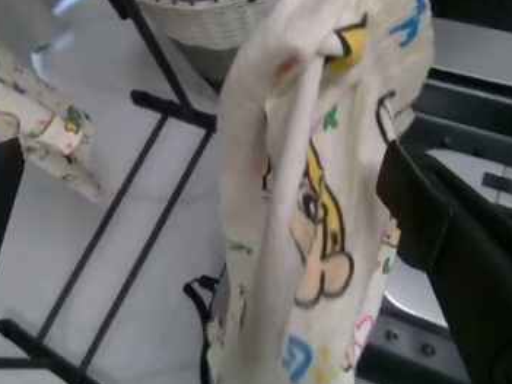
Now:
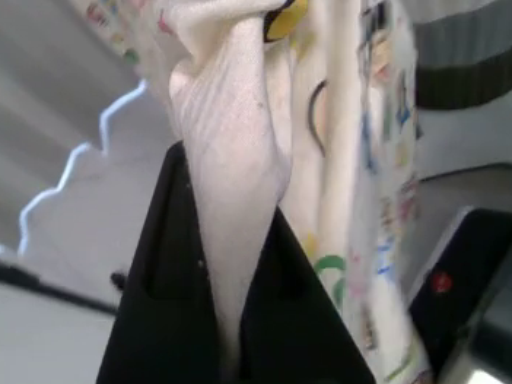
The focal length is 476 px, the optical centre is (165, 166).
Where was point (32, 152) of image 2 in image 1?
out of view
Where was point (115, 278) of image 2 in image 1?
[0, 325]
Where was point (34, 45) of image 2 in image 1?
out of view
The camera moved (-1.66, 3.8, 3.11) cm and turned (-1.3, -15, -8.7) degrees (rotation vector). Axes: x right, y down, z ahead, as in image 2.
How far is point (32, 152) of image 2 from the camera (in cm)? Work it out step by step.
Same point in image 1: out of view, so can't triangulate
Depth by eye ~ 143.7 cm
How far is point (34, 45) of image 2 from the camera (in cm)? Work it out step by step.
Same point in image 1: out of view, so can't triangulate
Depth by eye ~ 127.5 cm
